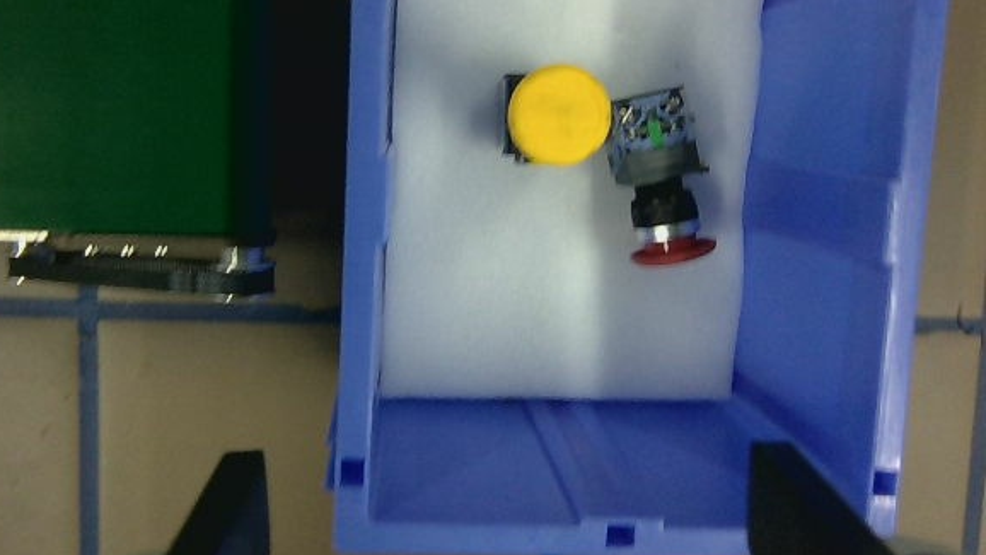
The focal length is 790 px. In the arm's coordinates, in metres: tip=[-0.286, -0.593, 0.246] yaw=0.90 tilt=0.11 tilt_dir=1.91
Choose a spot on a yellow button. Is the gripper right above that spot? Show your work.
Yellow button: at (560, 108)
Spot straight below the gripper: (443, 293)
Error right in the image ≈ 0.039 m
Error up in the image ≈ 0.081 m
Image right, in the arm's axes = (cos(yaw), sin(yaw)) = (cos(0.90), sin(0.90)) = (0.622, 0.783)
Image up, in the arm's axes = (-sin(yaw), cos(yaw)) = (-0.783, 0.622)
Move = error right · image right + error up · image up = 0.039 · (0.622, 0.783) + 0.081 · (-0.783, 0.622) = (-0.039, 0.081) m
Target = tip + move = (-0.286, -0.593) + (-0.039, 0.081) = (-0.325, -0.512) m
Distance to move = √((-0.039)² + 0.081²) = 0.090 m
Lined up (within 0.02 m)? 0.090 ≥ 0.02, so no
